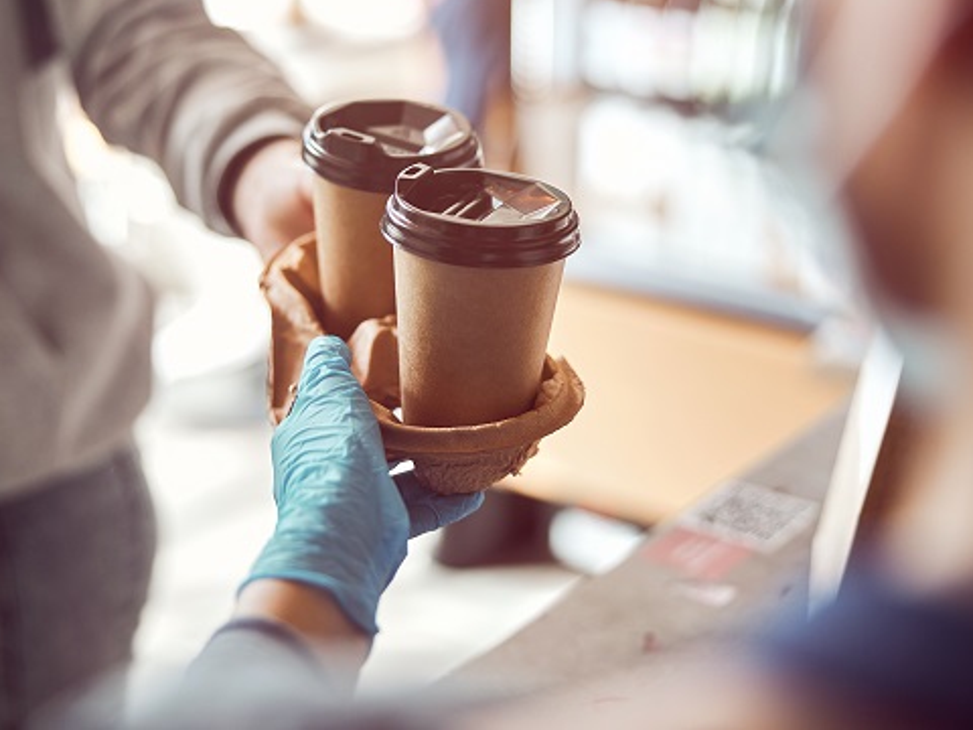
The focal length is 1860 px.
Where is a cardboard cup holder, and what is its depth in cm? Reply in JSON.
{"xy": [380, 380], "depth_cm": 92.6}
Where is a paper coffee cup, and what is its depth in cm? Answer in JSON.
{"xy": [475, 290], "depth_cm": 85.8}
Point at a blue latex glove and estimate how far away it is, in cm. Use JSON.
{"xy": [343, 493], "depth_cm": 82.9}
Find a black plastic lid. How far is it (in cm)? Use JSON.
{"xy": [479, 217], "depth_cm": 86.8}
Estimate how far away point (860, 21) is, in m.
0.74
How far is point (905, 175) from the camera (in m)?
0.75
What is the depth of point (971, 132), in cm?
74.5
